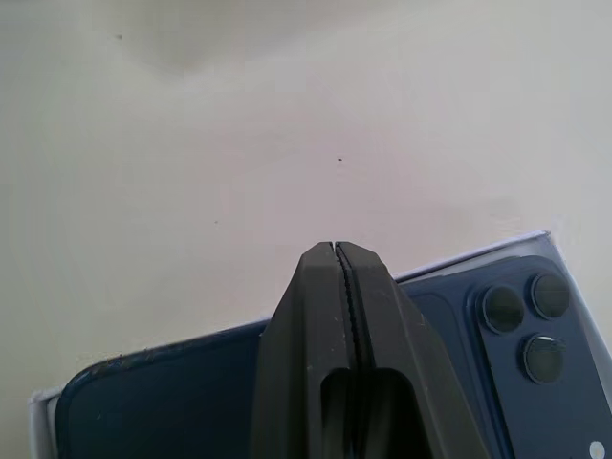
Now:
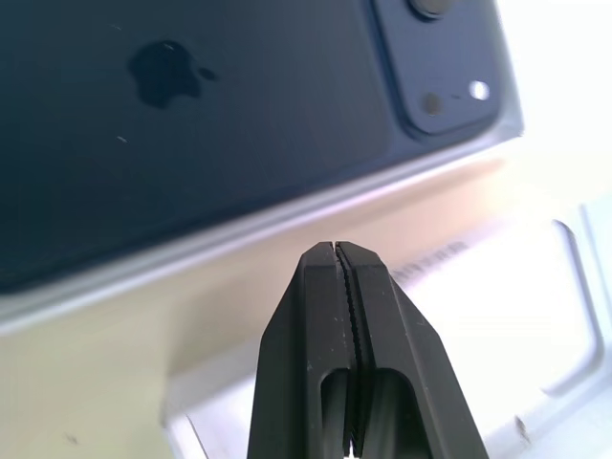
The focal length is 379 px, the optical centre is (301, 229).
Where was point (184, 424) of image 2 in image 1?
out of view
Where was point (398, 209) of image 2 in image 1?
out of view
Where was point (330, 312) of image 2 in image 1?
on the gripper
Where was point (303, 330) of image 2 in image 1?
on the gripper
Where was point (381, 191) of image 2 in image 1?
out of view
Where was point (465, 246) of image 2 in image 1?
out of view
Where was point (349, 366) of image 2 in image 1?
on the gripper
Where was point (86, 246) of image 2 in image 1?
out of view
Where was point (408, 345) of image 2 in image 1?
on the gripper
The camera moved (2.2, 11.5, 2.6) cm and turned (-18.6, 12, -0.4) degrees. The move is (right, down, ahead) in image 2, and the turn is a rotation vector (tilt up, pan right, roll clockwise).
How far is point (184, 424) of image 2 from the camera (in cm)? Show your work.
In image 1: out of view, so can't triangulate
Depth ≈ 10.8 cm
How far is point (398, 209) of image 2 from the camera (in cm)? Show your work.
In image 1: out of view, so can't triangulate
Depth ≈ 13.3 cm
